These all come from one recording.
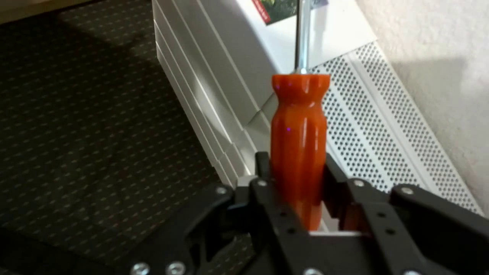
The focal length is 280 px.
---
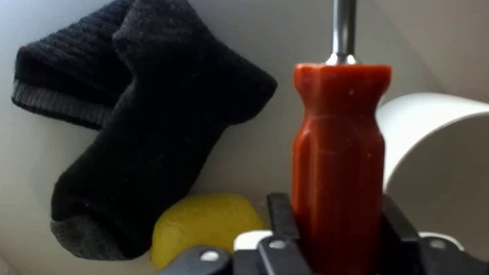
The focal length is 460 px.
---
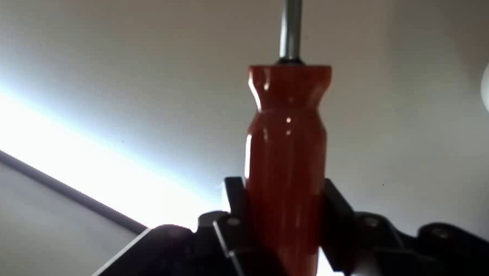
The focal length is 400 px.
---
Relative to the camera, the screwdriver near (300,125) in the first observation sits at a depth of 138 mm.
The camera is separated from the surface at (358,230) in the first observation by 105 mm.
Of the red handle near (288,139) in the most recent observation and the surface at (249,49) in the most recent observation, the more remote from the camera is the surface at (249,49) in the most recent observation.
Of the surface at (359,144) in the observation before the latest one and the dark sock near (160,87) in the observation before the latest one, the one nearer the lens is the surface at (359,144) in the observation before the latest one.
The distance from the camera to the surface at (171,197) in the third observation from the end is 798 mm.
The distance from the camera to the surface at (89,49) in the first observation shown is 851 mm.
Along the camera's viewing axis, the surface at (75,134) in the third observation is 462 mm out.
